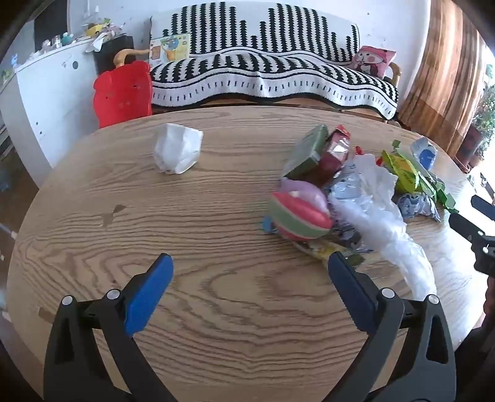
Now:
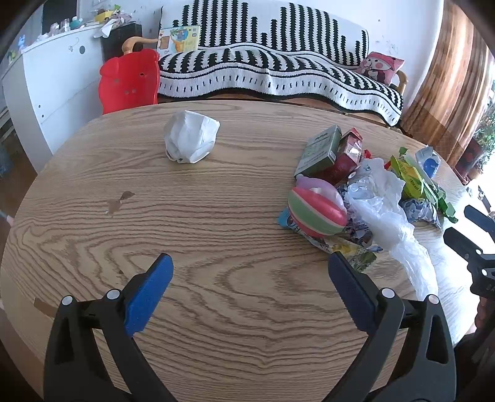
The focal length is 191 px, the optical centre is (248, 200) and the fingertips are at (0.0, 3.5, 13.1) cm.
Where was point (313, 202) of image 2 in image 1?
[292, 206]
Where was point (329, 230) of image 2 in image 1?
[311, 234]
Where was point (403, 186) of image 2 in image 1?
[395, 181]
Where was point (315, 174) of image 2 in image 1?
[300, 176]
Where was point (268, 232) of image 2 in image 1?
[252, 238]
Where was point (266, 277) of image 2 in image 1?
[250, 283]
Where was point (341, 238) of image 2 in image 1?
[327, 241]
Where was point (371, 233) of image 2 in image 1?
[359, 233]
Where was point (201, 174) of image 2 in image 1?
[187, 184]
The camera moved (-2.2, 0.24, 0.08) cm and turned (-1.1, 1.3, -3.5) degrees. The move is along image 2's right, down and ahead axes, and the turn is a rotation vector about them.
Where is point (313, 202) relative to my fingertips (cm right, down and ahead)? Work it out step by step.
In image 1: (292, 206)
Lens distortion: too large to triangulate
Depth by eye ≈ 14.9 cm
Right of the camera ≈ 5.4 cm
Down from the camera ≈ 0.1 cm
From the fingertips = (right, down, depth) - fingertips = (5.4, 0.1, 14.9) - (0.0, 3.5, 13.1) = (5.4, -3.4, 1.8) cm
Between the fingers? no
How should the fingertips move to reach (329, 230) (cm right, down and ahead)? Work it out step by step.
In image 1: (311, 234)
Lens distortion: too large to triangulate
Depth by eye ≈ 15.0 cm
Right of the camera ≈ 6.9 cm
Down from the camera ≈ 2.5 cm
From the fingertips = (right, down, depth) - fingertips = (6.9, 2.5, 15.0) - (0.0, 3.5, 13.1) = (6.9, -1.0, 1.9) cm
Between the fingers? no
